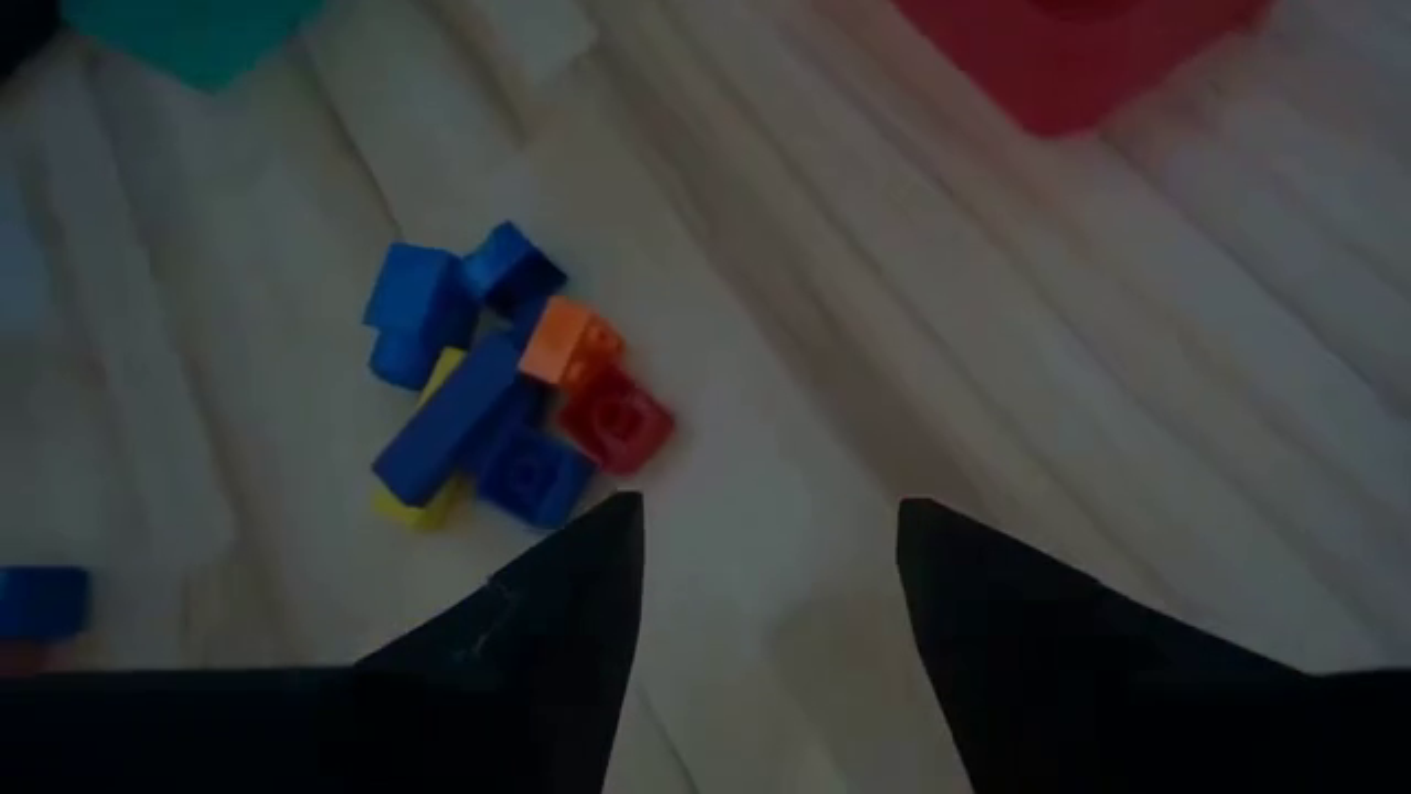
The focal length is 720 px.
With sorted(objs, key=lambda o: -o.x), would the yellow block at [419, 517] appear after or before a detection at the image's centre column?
After.
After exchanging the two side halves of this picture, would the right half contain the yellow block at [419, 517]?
Yes.
